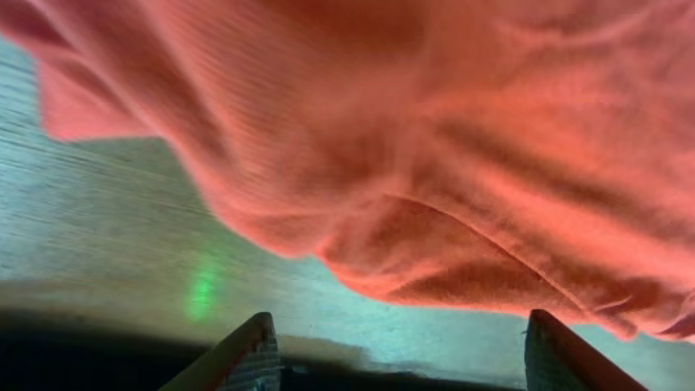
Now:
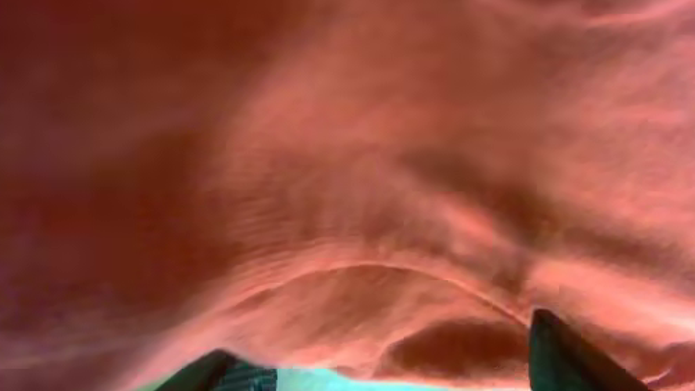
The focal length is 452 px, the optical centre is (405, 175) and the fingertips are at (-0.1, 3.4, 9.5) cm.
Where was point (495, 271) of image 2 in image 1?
[501, 216]
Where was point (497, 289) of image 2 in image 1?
[502, 232]
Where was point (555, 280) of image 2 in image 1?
[543, 218]
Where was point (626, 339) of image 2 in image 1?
[597, 271]
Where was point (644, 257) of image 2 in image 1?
[606, 201]
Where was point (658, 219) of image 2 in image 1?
[614, 173]
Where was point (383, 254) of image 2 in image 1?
[422, 195]
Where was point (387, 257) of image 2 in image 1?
[425, 197]
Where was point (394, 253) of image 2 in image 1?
[431, 195]
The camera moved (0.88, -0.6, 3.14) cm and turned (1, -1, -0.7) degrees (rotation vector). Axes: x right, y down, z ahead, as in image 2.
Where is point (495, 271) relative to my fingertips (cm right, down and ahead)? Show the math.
Same point in image 1: (501, 216)
Lens distortion: small
With the camera's turn undone = (501, 216) rotated by (-1, 1, 0.7) degrees = (509, 225)
Disparity in y = 225 - 271 = -46 px
Pixels from centre = 225 - 175 = 50 px
Depth = (focal length × move down - pixels from centre × move ahead) / disparity = (452 × (-0.6) - 50 × 3.14) / (-46) = (-271.2 - 157) / (-46) = -428.2 / (-46) = 9.3 cm
Right of the camera = (x - centre x) × depth / focal length = (495 - 405) × 9.3 / 452 = 1.9 cm
Down from the camera = (y - centre y) × depth / focal length = (271 - 175) × 9.3 / 452 = 2.0 cm
Offset = (right, down, depth) - fingertips = (1.9, 2.0, 9.3) - (-0.1, 3.4, 9.5) = (2.0, -1.4, -0.2) cm
Is that point where the fingertips would close? maybe
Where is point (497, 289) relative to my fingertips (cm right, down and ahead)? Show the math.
Same point in image 1: (502, 232)
Lens distortion: small
With the camera's turn undone = (502, 232) rotated by (-1, 1, 0.7) degrees = (510, 242)
Disparity in y = 242 - 289 = -47 px
Pixels from centre = 242 - 175 = 67 px
Depth = (focal length × move down - pixels from centre × move ahead) / disparity = (452 × (-0.6) - 67 × 3.14) / (-47) = (-271.2 - 210.38) / (-47) = -481.58 / (-47) = 10.2 cm
Right of the camera = (x - centre x) × depth / focal length = (497 - 405) × 10.2 / 452 = 2.1 cm
Down from the camera = (y - centre y) × depth / focal length = (289 - 175) × 10.2 / 452 = 2.6 cm
Offset = (right, down, depth) - fingertips = (2.1, 2.6, 10.2) - (-0.1, 3.4, 9.5) = (2.2, -0.8, 0.7) cm
Is that point where the fingertips would close? maybe
